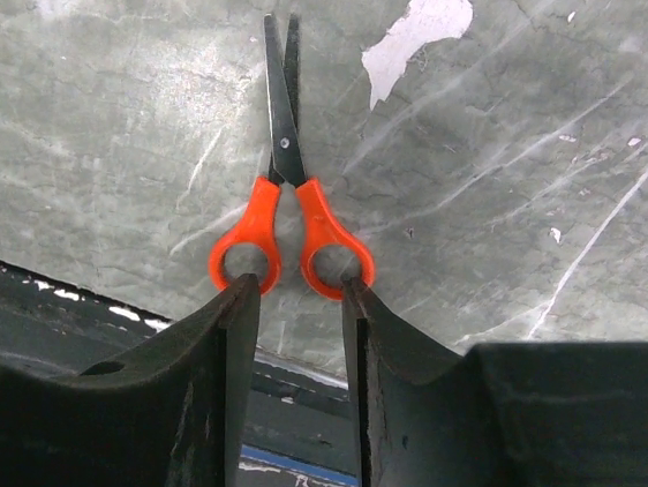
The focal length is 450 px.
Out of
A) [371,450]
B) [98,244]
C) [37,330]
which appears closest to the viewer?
[371,450]

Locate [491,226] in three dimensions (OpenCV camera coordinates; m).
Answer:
(0.052, -0.005, 0.140)

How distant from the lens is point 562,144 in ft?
0.41

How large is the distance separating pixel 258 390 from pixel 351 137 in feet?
0.38

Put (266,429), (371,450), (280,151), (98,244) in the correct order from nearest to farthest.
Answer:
(371,450) < (280,151) < (98,244) < (266,429)

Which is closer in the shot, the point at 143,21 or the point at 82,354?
the point at 143,21

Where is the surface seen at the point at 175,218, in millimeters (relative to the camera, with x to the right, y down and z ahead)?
(-48, -8, 145)

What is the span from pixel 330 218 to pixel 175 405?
0.09m

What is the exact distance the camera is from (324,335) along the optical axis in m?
0.17

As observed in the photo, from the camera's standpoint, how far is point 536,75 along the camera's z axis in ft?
0.38

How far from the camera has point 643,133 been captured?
0.12 metres

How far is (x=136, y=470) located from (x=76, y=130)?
0.353ft

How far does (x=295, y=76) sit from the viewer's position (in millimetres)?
118

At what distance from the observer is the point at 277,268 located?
5.95 inches

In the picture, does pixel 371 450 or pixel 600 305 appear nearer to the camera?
pixel 371 450

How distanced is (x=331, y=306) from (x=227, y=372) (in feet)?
0.23

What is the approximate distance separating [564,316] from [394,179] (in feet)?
0.27

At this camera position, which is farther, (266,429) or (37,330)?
(266,429)

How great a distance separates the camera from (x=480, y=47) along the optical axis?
0.365ft

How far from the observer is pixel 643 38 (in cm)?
10.8

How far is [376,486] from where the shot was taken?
9.2cm

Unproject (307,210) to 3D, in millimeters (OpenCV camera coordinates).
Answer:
(-5, -10, 139)

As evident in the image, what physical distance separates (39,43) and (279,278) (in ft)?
0.32
